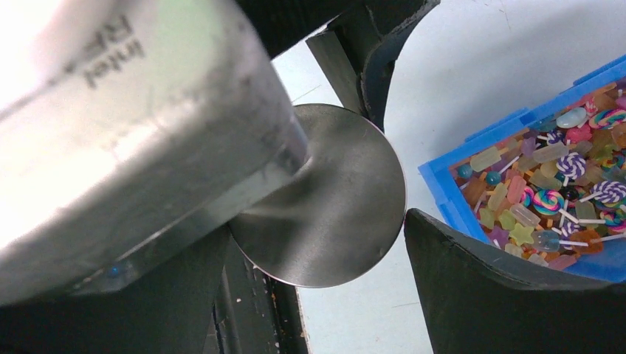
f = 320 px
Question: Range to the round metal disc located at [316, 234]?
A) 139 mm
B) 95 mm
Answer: A)

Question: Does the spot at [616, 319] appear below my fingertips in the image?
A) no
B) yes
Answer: B)

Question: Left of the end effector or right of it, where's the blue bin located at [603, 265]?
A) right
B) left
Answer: A)

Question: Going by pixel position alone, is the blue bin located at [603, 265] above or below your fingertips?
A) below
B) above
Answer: A)

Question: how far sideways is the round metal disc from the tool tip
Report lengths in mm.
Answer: right 1 mm

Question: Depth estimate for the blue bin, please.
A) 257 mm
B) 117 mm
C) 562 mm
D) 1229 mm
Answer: A)

